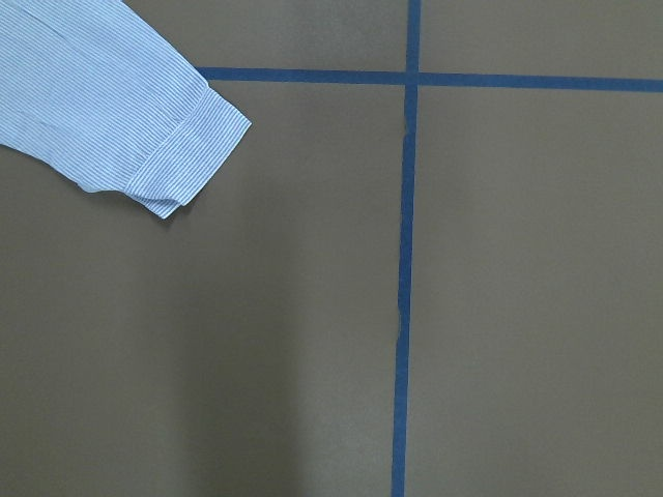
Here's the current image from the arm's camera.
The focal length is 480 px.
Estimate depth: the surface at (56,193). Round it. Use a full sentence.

Seen from the camera, the surface at (56,193) lies at a depth of 38 centimetres.

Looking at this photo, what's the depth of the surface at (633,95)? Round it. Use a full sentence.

The distance from the camera to the surface at (633,95) is 37 centimetres.

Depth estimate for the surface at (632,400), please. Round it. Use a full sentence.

The surface at (632,400) appears at a camera distance of 36 centimetres.

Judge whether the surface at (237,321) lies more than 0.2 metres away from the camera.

Yes.

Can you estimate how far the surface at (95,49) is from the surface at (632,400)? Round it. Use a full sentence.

Taking depth into account, the surface at (632,400) and the surface at (95,49) are 50 centimetres apart.

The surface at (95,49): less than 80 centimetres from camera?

Yes.

